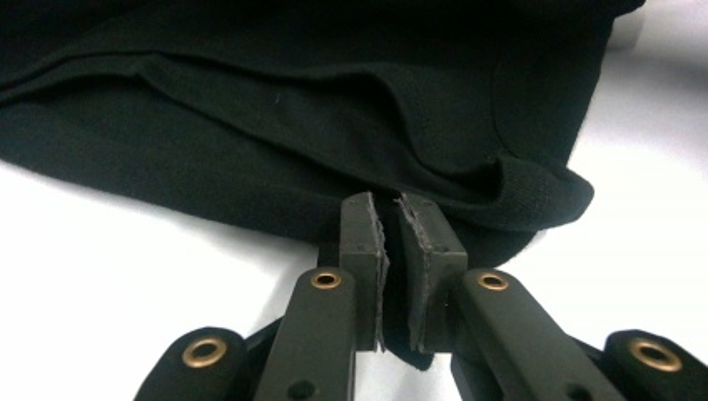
true distance point <181, 209> to point <94, 74>	9.1 cm
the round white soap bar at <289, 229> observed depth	Not found
farther item, point <216, 224> vs the cloth at <334, 126>	The cloth at <334, 126>
